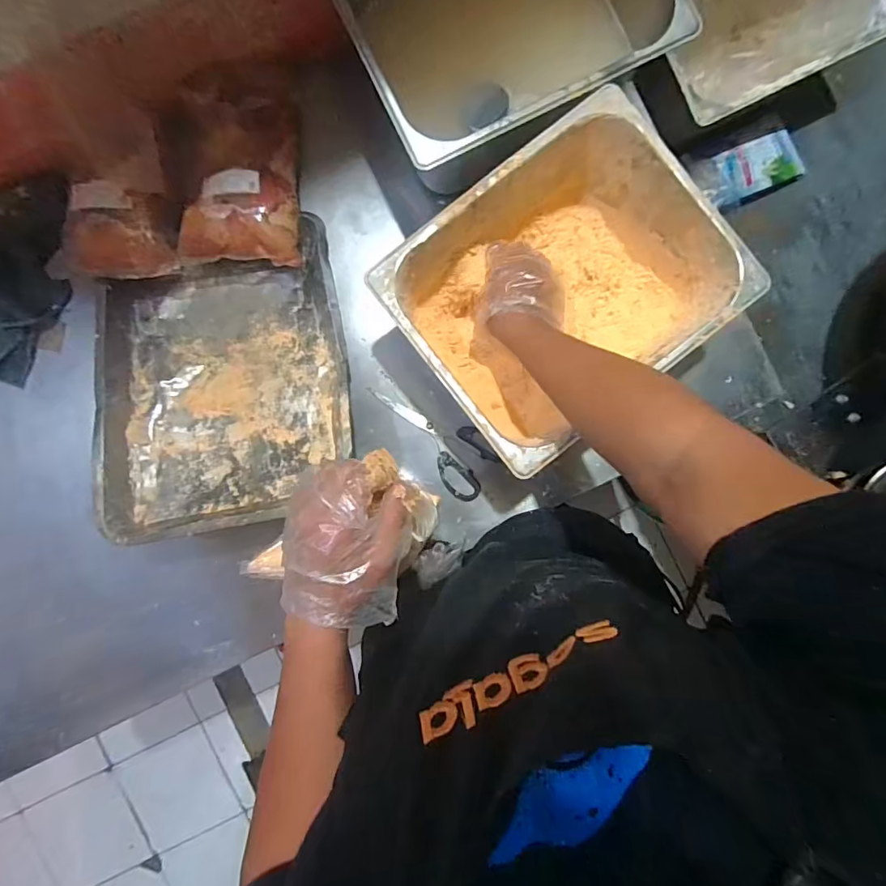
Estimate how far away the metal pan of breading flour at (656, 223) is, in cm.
55.2
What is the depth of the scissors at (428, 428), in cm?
62.8
